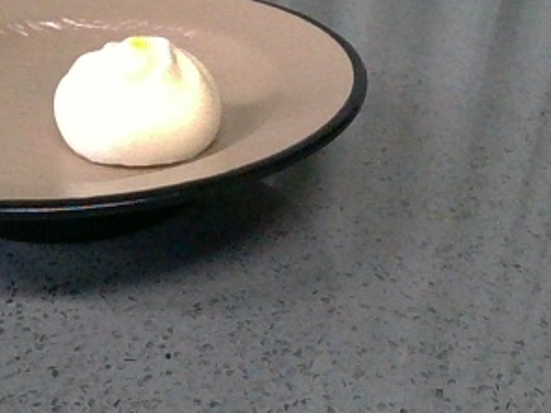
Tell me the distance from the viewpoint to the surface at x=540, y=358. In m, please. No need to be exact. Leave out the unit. 0.22
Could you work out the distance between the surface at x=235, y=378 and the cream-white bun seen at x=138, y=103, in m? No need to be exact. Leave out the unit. 0.10
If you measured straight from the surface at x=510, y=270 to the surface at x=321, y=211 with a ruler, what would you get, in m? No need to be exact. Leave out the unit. 0.07
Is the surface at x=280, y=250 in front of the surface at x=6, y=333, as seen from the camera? No.
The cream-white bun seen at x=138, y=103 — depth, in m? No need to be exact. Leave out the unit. 0.24
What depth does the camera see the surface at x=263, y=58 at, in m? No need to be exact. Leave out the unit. 0.32
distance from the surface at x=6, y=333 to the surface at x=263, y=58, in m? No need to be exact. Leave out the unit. 0.16
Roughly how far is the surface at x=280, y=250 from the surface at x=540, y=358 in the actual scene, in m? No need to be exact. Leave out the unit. 0.09
